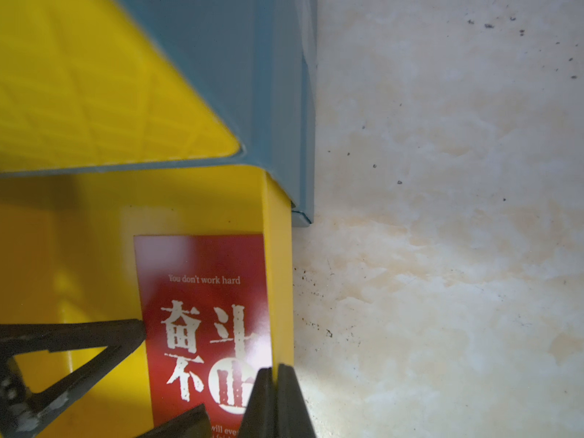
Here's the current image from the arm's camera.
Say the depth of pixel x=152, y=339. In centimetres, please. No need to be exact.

approx. 14 centimetres

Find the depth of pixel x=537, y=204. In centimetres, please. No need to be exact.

approx. 19 centimetres

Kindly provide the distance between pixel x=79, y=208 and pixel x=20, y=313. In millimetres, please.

approx. 66 millimetres

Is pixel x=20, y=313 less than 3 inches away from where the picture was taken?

no

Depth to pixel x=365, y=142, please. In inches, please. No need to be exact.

approx. 8 inches

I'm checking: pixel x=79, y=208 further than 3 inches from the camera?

yes

